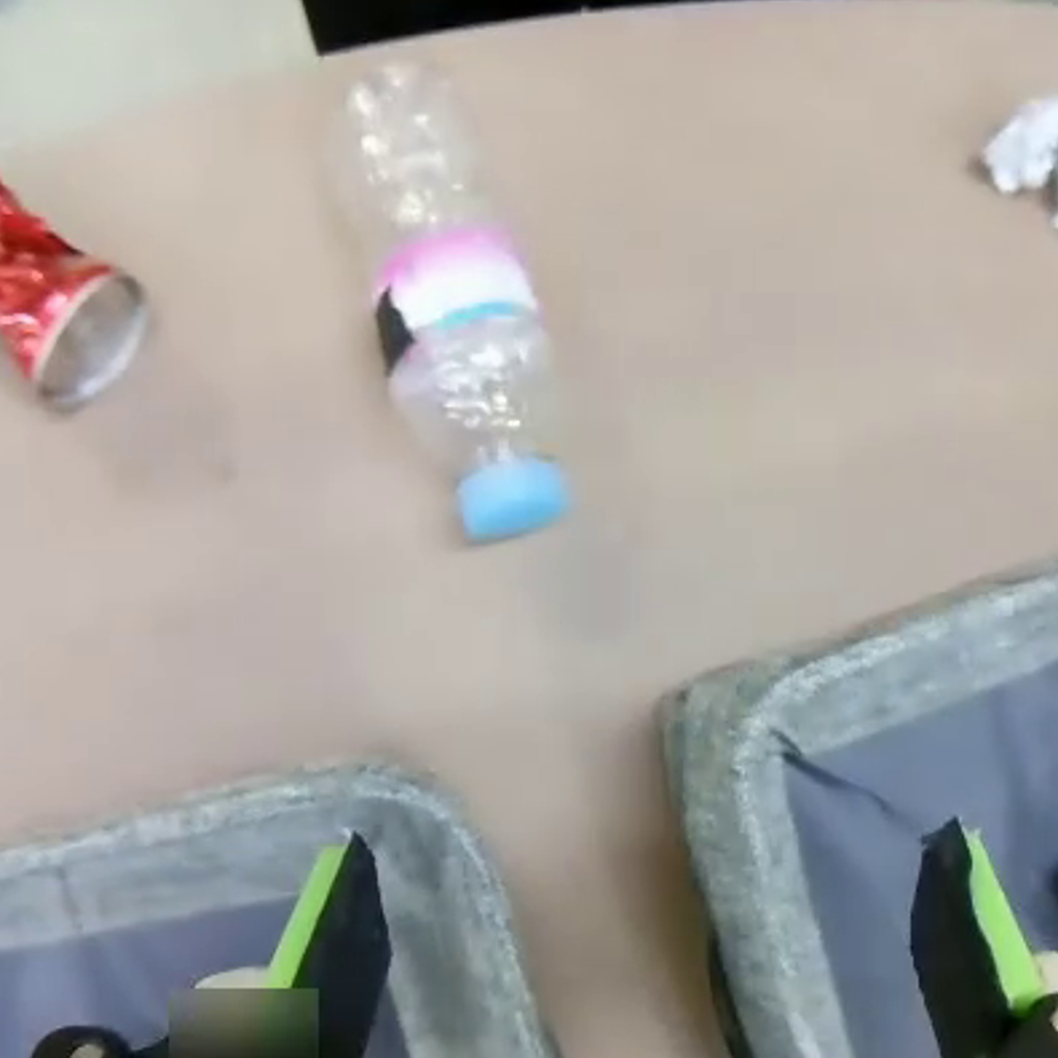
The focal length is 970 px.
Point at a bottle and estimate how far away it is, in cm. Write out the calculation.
Pixel: (464, 344)
Edges: (376, 317), (528, 283)
Apparent size = √((528 - 376)² + (317 - 283)²) = 156 px
Real size ≈ 4.9 cm
Depth = focal length · real size / apparent size = 970 · 4.9 / 156 = 30.5 cm
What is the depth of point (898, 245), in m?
0.372
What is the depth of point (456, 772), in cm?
31.6
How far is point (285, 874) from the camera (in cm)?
29.5
